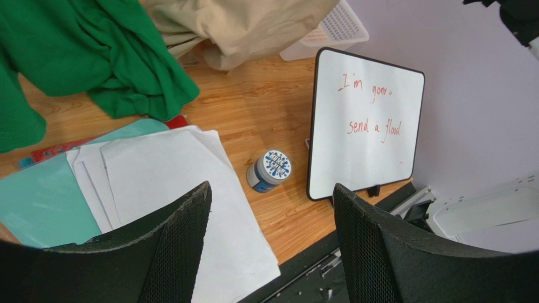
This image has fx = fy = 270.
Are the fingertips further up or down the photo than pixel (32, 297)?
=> up
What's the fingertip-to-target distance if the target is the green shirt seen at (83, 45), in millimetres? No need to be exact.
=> 422 mm
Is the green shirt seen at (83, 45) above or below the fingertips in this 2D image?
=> above
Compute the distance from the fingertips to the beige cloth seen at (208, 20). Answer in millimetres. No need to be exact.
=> 389 mm
